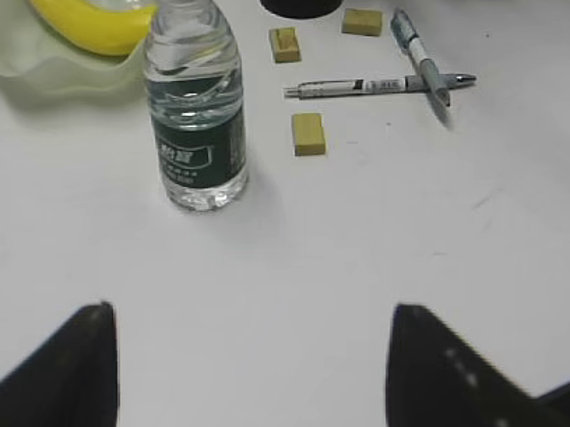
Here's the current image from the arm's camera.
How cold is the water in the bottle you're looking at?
I can't tell the water's temperature from a photo.
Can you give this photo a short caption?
Tabletop with bottle, pens and small blocks
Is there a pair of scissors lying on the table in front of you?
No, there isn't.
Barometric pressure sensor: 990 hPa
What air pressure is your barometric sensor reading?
990 hPa
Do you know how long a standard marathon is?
About 42.2 kilometres
Is pixel 59,106 less than 120 cm from the camera?
Yes.
Along the viewing direction, how far away is the point @ 192,96 in cm?
37.3 cm.
i need the depth for pixel 102,391
(Unit: cm)
10.9 cm.
